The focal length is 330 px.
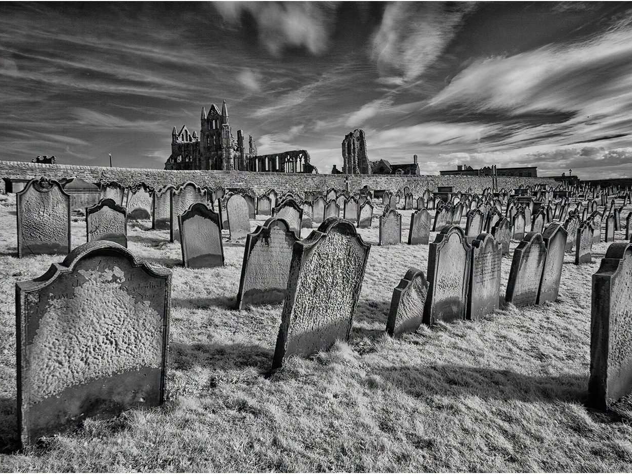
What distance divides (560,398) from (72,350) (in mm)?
3883

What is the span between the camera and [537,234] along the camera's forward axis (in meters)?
5.06

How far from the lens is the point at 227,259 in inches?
282

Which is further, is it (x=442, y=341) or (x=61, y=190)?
(x=61, y=190)

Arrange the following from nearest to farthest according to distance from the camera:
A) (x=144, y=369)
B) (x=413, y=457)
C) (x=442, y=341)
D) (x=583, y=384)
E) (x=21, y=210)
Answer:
1. (x=413, y=457)
2. (x=144, y=369)
3. (x=583, y=384)
4. (x=442, y=341)
5. (x=21, y=210)

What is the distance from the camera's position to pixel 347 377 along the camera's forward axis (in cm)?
312

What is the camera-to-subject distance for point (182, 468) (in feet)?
6.78

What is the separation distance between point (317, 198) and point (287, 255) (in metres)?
9.58

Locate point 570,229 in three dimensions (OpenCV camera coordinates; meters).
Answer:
(7.16, -0.21, 9.36)

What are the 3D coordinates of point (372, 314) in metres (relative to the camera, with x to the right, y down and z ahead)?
(0.81, 1.10, 4.77)

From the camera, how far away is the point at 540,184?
160ft

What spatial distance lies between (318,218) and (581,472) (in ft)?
42.0

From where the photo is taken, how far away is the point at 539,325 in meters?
4.59

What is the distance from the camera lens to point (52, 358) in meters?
2.22

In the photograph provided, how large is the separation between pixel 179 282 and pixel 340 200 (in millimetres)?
13405

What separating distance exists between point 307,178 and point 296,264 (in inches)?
1169

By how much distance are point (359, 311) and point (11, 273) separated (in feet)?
18.2

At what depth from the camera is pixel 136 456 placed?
2.12 metres

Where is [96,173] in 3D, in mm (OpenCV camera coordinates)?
(-14039, -4068, 21523)

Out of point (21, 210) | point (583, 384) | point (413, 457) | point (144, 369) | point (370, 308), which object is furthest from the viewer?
point (21, 210)

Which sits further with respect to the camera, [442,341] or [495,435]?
[442,341]

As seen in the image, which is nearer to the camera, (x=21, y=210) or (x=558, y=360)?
(x=558, y=360)

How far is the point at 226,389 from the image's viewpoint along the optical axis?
284cm
